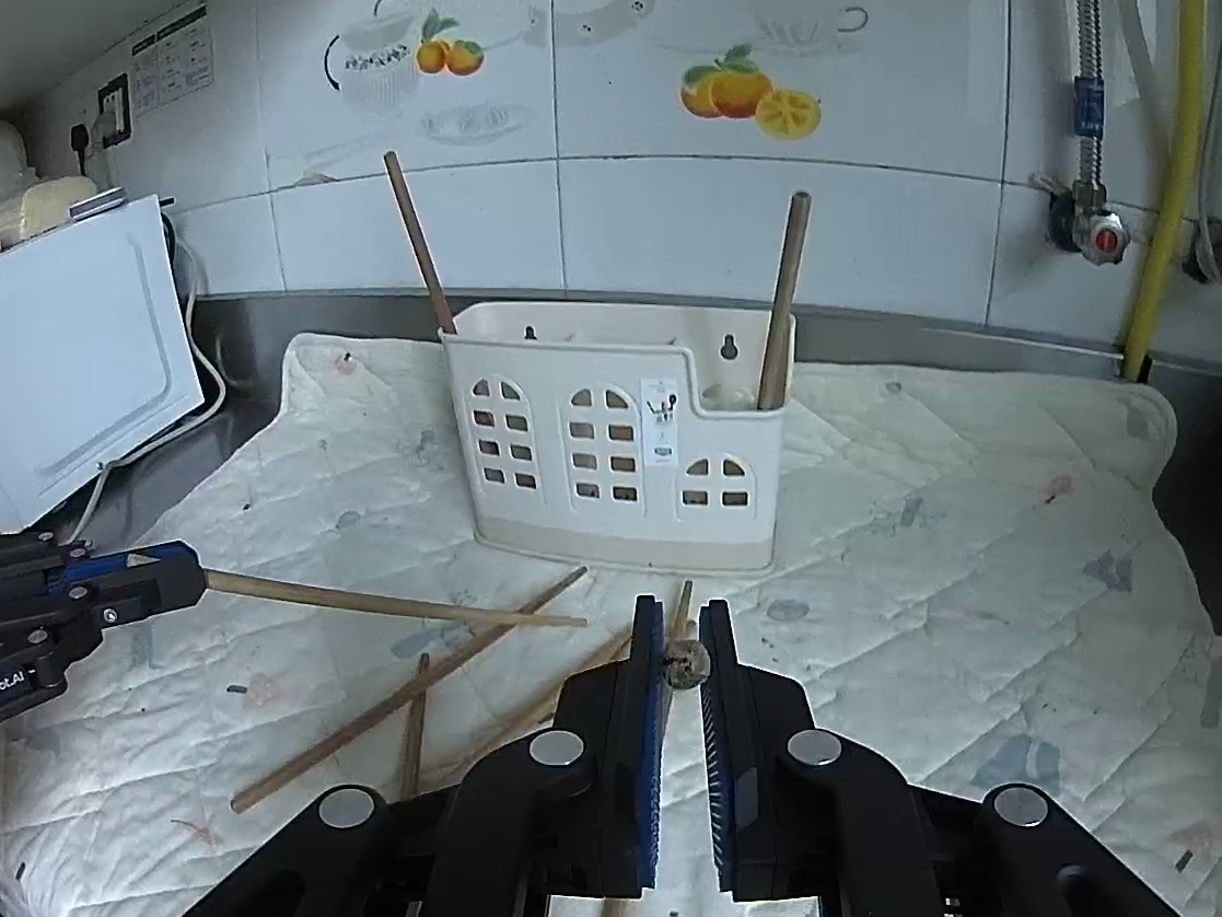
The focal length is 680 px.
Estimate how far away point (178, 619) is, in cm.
33.9
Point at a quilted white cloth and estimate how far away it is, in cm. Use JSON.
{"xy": [980, 602], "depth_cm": 36.0}
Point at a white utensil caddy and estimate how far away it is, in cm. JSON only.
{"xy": [616, 439], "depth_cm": 36.1}
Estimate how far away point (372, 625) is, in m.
0.351
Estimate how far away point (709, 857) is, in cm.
23.4
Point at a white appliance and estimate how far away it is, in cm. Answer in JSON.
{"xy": [112, 380], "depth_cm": 48.9}
